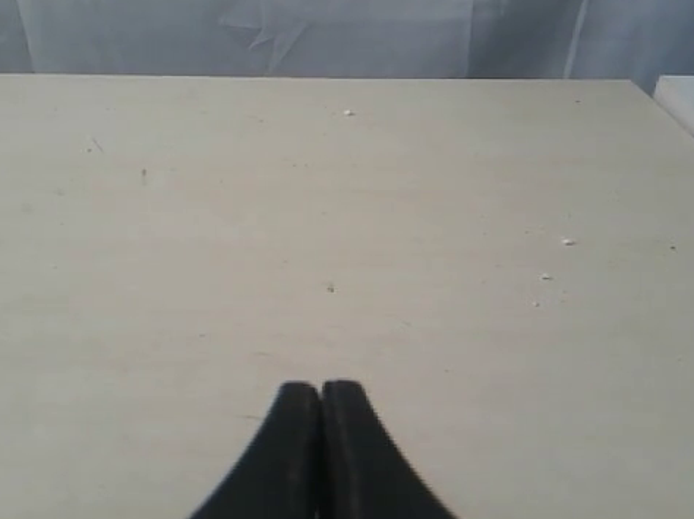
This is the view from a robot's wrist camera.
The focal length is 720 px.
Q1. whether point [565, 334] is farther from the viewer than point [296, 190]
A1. no

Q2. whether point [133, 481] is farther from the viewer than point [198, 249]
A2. no

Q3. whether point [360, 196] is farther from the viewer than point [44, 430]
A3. yes

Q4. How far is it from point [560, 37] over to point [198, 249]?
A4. about 537 mm

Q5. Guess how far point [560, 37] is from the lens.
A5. about 800 mm

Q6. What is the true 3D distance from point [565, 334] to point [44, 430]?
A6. about 270 mm

